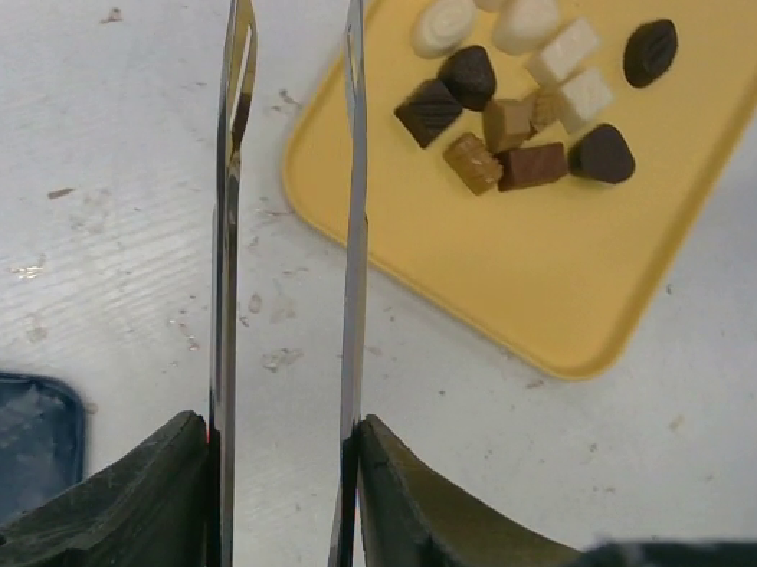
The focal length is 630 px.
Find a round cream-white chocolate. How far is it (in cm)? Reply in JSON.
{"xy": [442, 42], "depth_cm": 32.4}
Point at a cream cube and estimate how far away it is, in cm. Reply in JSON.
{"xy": [586, 94], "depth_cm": 33.4}
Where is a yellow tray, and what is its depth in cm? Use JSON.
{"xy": [540, 259], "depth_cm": 35.2}
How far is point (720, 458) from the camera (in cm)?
38.0
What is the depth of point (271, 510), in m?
0.34
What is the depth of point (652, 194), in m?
0.36
